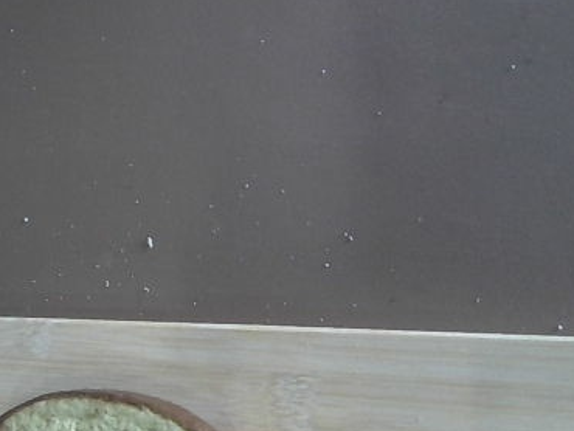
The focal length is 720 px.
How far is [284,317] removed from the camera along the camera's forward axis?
288mm

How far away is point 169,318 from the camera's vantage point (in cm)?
29.9

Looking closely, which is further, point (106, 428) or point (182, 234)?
point (182, 234)

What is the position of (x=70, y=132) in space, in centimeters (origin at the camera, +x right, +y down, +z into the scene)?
(-9.9, -3.8, 32.4)

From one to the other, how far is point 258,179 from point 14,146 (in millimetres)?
121

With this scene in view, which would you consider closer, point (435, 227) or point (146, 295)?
point (435, 227)

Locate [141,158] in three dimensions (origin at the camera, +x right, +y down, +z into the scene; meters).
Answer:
(-0.064, -0.025, 0.314)

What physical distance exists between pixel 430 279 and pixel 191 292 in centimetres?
9.7

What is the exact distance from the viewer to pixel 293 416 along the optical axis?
0.264 metres

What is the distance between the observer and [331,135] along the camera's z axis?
29.6 cm

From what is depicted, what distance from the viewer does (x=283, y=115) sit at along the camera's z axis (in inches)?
11.88

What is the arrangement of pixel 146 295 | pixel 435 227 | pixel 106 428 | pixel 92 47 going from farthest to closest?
pixel 92 47
pixel 146 295
pixel 435 227
pixel 106 428

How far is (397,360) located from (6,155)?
0.664 feet

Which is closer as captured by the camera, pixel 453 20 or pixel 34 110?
pixel 453 20

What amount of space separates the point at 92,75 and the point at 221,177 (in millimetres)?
81

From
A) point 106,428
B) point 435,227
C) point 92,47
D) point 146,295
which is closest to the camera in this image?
point 106,428

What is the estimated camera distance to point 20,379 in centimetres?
29.2

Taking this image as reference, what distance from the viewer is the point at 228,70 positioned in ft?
1.019

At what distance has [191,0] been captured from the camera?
0.320 m

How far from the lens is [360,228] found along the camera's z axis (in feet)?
0.941

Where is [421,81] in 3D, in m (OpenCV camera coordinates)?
(0.052, -0.052, 0.290)

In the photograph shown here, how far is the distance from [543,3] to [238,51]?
0.120 m

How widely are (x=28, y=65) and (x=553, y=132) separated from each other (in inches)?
9.09
